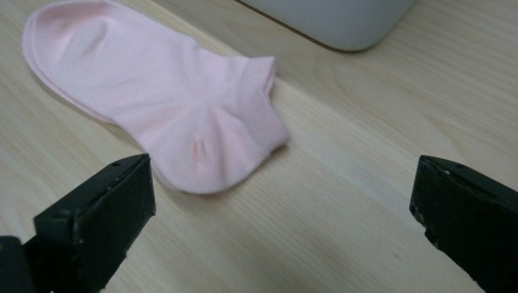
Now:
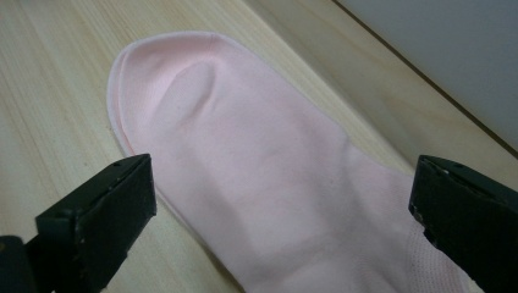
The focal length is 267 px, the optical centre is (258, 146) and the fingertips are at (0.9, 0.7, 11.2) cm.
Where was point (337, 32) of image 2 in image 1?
out of view
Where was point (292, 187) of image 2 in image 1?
[164, 77]
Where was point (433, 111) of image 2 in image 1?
[260, 26]
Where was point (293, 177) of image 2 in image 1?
[165, 72]
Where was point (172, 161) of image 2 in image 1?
[79, 79]
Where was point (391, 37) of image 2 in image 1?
out of view
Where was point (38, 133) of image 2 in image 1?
out of view
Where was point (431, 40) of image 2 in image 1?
out of view
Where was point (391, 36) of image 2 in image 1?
out of view
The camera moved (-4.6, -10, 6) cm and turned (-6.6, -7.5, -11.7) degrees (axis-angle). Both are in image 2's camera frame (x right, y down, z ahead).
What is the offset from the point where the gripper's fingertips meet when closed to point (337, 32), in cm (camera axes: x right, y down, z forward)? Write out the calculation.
Same point in image 1: out of view, so can't triangulate
Depth ≈ 15.7 cm
Right of the camera = (x − centre x) × depth ÷ focal length = (337 − 258) × 15.7 ÷ 267 = 4.6 cm
Down from the camera = (y − centre y) × depth ÷ focal length = (32 − 146) × 15.7 ÷ 267 = -6.7 cm
From the fingertips = (right, down, depth) − fingertips = (4.6, -6.7, 15.7) − (0.9, 0.7, 11.2) = (3.7, -7.4, 4.5) cm
Would closing now pinch that exact spot? no
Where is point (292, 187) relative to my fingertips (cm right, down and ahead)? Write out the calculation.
Same point in image 1: (164, 77)
Lens distortion: small
Without the rotation = (164, 77) rotated by (6.6, 7.5, 11.7) degrees = (218, 32)
Parallax in y = 32 − 187 = -155 px
Pixels from centre = 32 − 146 = -114 px
Depth = (focal length × move down − pixels from centre × move ahead) ÷ parallax = (267 × (-10) − (-114) × 6) ÷ (-155) = (-2670 − (-684)) ÷ (-155) = -1986 ÷ (-155) = 12.8 cm
Right of the camera = (x − centre x) × depth ÷ focal length = (292 − 258) × 12.8 ÷ 267 = 1.6 cm
Down from the camera = (y − centre y) × depth ÷ focal length = (187 − 146) × 12.8 ÷ 267 = 2.0 cm
From the fingertips = (right, down, depth) − fingertips = (1.6, 2.0, 12.8) − (0.9, 0.7, 11.2) = (0.7, 1.3, 1.6) cm
Would closing now pinch that exact spot? maybe
